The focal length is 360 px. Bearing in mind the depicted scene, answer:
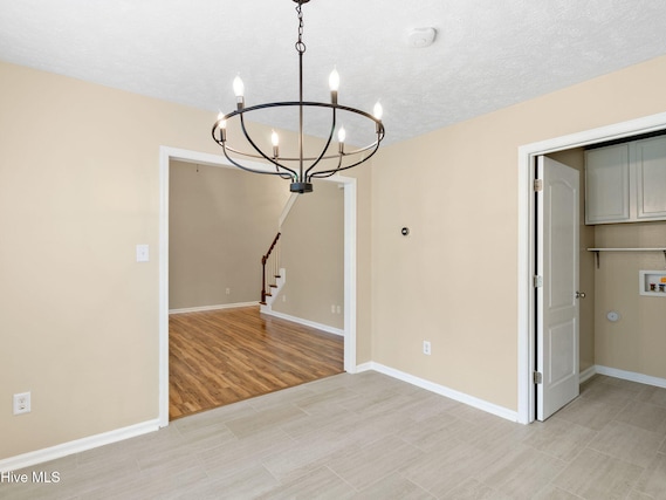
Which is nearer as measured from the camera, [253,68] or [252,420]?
[253,68]

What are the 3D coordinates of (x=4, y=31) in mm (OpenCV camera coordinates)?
(-1742, -1159, 1899)

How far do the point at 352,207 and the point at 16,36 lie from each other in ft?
9.55

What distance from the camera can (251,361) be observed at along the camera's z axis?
14.5ft

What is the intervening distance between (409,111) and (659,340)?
3349 mm

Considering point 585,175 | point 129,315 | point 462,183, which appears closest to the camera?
point 129,315

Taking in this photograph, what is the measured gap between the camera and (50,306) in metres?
2.36

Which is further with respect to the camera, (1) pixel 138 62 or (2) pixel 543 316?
(2) pixel 543 316

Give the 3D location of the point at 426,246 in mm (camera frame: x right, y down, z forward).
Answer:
(919, -35, 3584)

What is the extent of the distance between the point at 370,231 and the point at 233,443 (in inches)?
99.0

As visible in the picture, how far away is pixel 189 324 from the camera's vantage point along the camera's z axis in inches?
253

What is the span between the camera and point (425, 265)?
3.60 meters

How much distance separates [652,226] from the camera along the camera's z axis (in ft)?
12.2

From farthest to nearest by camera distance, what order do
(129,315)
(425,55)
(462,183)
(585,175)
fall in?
(585,175) > (462,183) > (129,315) > (425,55)

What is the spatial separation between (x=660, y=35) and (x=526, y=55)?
646mm

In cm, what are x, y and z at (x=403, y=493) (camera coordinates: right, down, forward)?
(40, 137, 205)

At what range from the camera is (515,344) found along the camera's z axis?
9.57 ft

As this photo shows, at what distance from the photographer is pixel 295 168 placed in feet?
12.0

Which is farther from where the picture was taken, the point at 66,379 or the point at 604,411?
the point at 604,411

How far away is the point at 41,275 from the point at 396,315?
10.0 ft

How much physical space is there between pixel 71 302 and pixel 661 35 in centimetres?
387

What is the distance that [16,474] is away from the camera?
2.18 meters

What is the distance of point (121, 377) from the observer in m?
2.61
